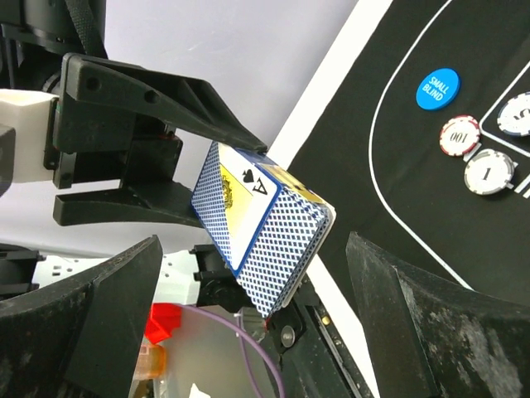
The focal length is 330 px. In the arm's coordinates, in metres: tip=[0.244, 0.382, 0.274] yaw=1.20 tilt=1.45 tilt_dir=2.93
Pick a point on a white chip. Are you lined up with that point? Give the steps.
White chip: at (489, 173)
Going straight down, the gripper lands at: (289, 252)
Error right in the image ≈ 0.040 m
Error up in the image ≈ 0.111 m
Image right, in the arm's axes = (cos(yaw), sin(yaw)) = (cos(1.20), sin(1.20)) = (0.362, 0.932)
Image up, in the arm's axes = (-sin(yaw), cos(yaw)) = (-0.932, 0.362)
Move = error right × image right + error up × image up = 0.040 × (0.362, 0.932) + 0.111 × (-0.932, 0.362) = (-0.089, 0.077) m
Target = tip + move = (0.244, 0.382) + (-0.089, 0.077) = (0.155, 0.459) m
Distance to move = √((-0.089)² + 0.077²) = 0.118 m
Lined up (within 0.02 m)? 0.118 ≥ 0.02, so no
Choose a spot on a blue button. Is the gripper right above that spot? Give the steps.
Blue button: at (439, 87)
Going straight down, the gripper lands at: (289, 252)
Error right in the image ≈ 0.024 m
Error up in the image ≈ 0.241 m
Image right, in the arm's axes = (cos(yaw), sin(yaw)) = (cos(1.20), sin(1.20)) = (0.362, 0.932)
Image up, in the arm's axes = (-sin(yaw), cos(yaw)) = (-0.932, 0.362)
Move = error right × image right + error up × image up = 0.024 × (0.362, 0.932) + 0.241 × (-0.932, 0.362) = (-0.216, 0.110) m
Target = tip + move = (0.244, 0.382) + (-0.216, 0.110) = (0.028, 0.492) m
Distance to move = √((-0.216)² + 0.110²) = 0.242 m
Lined up (within 0.02 m)? 0.242 ≥ 0.02, so no
